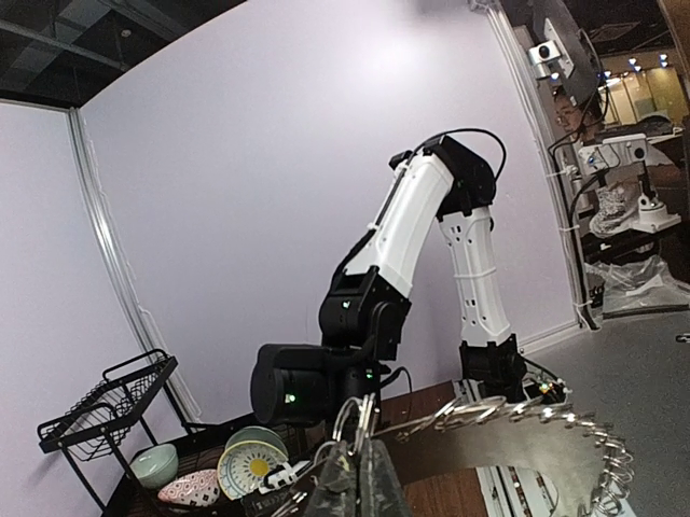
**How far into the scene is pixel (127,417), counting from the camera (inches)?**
Approximately 15.6 inches.

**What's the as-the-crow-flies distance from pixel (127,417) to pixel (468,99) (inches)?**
Approximately 31.5 inches.

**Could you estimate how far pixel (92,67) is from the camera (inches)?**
Approximately 89.7 inches.

